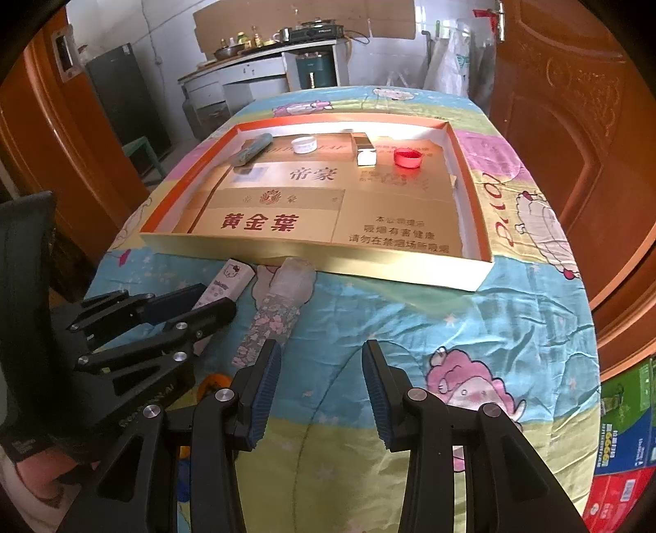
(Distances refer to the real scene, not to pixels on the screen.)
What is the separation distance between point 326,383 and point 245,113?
0.56m

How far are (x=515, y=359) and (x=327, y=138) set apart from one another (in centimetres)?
31.5

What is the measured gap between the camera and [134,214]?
27.8cm

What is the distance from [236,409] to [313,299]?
0.339ft

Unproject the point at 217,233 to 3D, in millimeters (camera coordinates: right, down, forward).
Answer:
(-101, -45, 222)

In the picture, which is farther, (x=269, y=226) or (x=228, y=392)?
(x=269, y=226)

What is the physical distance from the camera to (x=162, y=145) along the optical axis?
2.02 metres

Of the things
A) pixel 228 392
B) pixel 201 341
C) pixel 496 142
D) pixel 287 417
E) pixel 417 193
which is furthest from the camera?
pixel 496 142

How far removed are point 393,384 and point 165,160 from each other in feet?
9.31

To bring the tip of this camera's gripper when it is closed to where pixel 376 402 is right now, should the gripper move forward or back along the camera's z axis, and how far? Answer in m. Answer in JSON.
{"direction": "back", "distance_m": 0.042}

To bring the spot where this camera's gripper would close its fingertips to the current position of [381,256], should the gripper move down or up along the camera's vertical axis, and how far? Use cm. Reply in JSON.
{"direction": "up", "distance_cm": 5.1}

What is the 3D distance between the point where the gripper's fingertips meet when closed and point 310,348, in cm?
2.4

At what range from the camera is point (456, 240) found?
0.587ft

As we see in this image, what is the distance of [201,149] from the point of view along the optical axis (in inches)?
14.18

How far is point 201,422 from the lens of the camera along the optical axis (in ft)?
0.20

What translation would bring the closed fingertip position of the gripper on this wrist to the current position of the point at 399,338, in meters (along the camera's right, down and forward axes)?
(0.044, -0.002, 0.016)

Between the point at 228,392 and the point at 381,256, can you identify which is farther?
the point at 381,256

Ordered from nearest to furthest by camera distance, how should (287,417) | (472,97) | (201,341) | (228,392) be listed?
(228,392) < (287,417) < (201,341) < (472,97)

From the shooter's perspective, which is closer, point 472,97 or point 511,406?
point 511,406

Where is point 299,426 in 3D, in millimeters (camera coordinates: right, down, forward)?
(-14, 82, 125)

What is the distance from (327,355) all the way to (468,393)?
0.292 feet

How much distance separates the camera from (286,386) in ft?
0.46

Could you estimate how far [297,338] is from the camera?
0.16 metres

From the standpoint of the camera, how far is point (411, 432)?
0.07 m

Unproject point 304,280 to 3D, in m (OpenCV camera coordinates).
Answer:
(-0.013, 0.000, 0.163)

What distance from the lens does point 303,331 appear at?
15.8cm

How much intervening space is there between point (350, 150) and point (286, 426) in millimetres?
280
